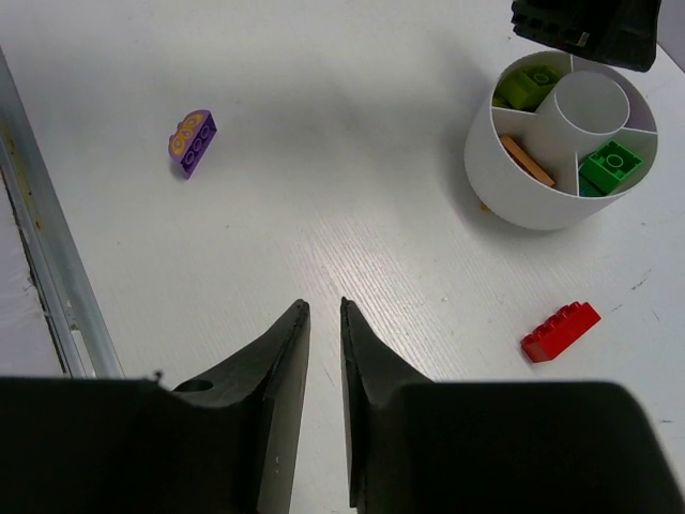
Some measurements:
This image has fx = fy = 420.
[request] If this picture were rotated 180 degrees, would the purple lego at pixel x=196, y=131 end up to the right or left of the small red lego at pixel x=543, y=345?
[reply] Right
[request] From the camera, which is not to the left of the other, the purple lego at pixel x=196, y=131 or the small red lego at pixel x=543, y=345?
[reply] The small red lego
